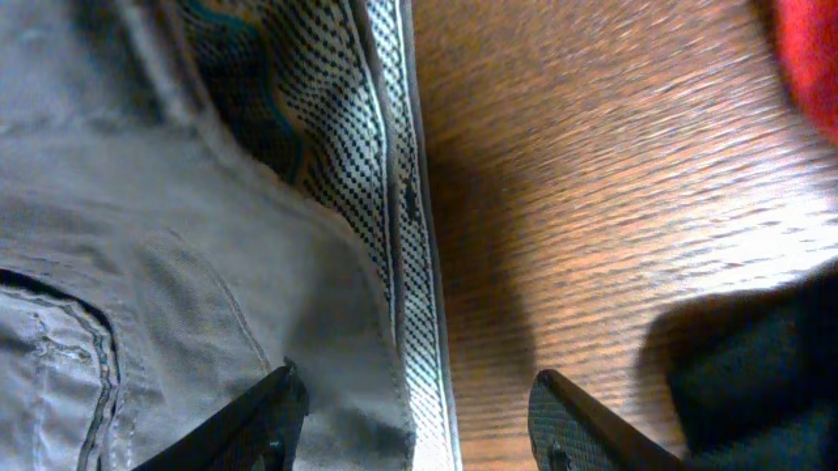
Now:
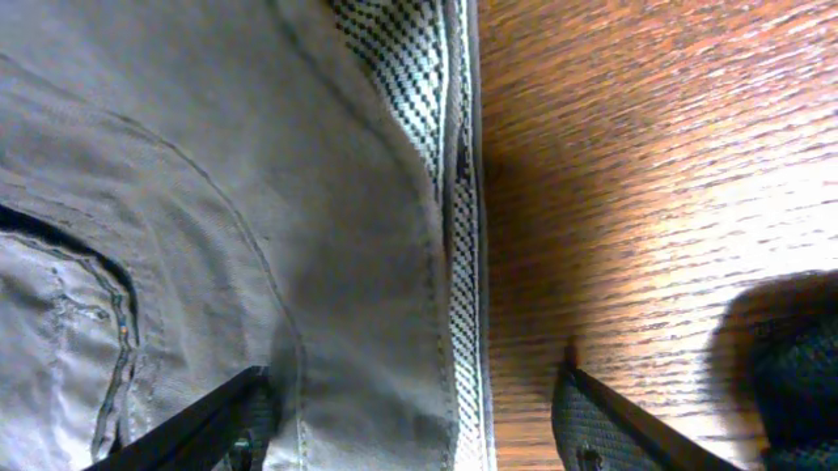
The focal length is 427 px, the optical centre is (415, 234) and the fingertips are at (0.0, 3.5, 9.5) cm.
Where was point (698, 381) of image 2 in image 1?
[630, 395]
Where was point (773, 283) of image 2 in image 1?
[683, 307]
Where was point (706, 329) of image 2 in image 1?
[632, 348]
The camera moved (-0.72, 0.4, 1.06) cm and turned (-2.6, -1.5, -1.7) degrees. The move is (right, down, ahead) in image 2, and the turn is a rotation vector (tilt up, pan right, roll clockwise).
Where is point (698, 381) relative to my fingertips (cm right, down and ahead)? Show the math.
In image 1: (630, 395)
Lens distortion: small
Without the rotation = (630, 395) rotated by (2.6, 1.5, 1.7) degrees = (636, 382)
Parallax in x = 636 − 698 = -62 px
Pixels from centre = 636 − 415 = 221 px
Depth = (focal length × move right − pixels from centre × move ahead) ÷ parallax = (427 × (-0.72) − 221 × 1.06) ÷ (-62) = (-307.44 − 234.26) ÷ (-62) = -541.7 ÷ (-62) = 8.7 cm
Right of the camera = (x − centre x) × depth ÷ focal length = (698 − 415) × 8.7 ÷ 427 = 5.8 cm
Down from the camera = (y − centre y) × depth ÷ focal length = (381 − 234) × 8.7 ÷ 427 = 3.0 cm
From the fingertips = (right, down, depth) − fingertips = (5.8, 3.0, 8.7) − (0.0, 3.5, 9.5) = (5.8, -0.5, -0.8) cm
Between the fingers? no
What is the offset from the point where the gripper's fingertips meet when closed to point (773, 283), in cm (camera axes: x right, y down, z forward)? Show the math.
In image 1: (683, 307)
Lens distortion: small
Without the rotation = (683, 307) rotated by (2.6, 1.5, 1.7) degrees = (695, 296)
Parallax in x = 695 − 773 = -78 px
Pixels from centre = 695 − 415 = 280 px
Depth = (focal length × move right − pixels from centre × move ahead) ÷ parallax = (427 × (-0.72) − 280 × 1.06) ÷ (-78) = (-307.44 − 296.8) ÷ (-78) = -604.24 ÷ (-78) = 7.7 cm
Right of the camera = (x − centre x) × depth ÷ focal length = (773 − 415) × 7.7 ÷ 427 = 6.5 cm
Down from the camera = (y − centre y) × depth ÷ focal length = (283 − 234) × 7.7 ÷ 427 = 0.9 cm
From the fingertips = (right, down, depth) − fingertips = (6.5, 0.9, 7.7) − (0.0, 3.5, 9.5) = (6.5, -2.6, -1.8) cm
Between the fingers? no
